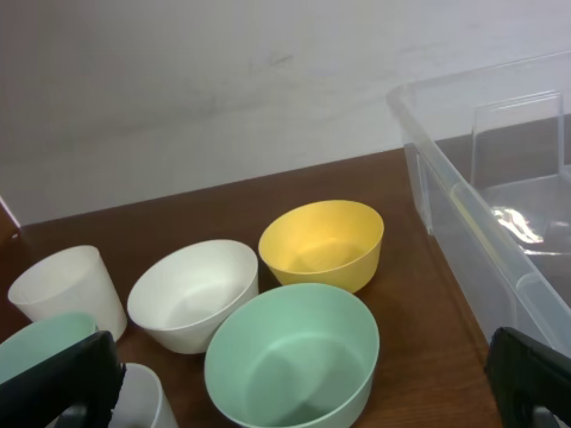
Suppose the gripper grabbed at its current spot and missed the round white cup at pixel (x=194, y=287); from the camera's view, was the miss to the right or left of the round white cup?
Right.
Which way, left or right, would I slide the gripper in a photo edit to move it away from the round white cup?
Right.
